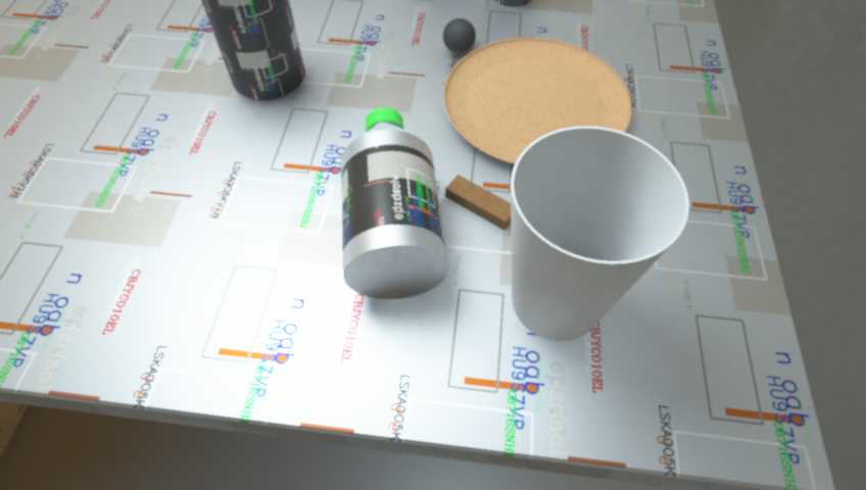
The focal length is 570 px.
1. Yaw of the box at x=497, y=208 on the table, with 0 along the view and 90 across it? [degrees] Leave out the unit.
54
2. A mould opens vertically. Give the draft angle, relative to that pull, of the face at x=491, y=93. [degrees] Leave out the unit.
90
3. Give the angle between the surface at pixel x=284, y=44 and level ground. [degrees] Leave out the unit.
90
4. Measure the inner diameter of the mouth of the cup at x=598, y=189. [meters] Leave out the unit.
0.09
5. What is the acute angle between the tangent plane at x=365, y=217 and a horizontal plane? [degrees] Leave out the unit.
29
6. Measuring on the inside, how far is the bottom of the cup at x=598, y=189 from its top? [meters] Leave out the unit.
0.12
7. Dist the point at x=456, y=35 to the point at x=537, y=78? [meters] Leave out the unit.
0.08
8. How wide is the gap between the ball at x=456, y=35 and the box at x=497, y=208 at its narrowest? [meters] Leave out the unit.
0.15
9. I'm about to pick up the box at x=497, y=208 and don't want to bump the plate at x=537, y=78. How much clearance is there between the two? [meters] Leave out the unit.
0.03
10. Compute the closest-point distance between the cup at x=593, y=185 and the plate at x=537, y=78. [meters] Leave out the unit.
0.08
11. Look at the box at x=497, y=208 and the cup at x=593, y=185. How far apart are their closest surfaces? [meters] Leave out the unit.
0.03
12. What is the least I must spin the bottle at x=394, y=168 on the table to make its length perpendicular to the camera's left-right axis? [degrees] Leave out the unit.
6
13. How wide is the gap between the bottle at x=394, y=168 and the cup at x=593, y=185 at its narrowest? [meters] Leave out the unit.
0.04
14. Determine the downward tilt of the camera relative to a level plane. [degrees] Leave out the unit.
57
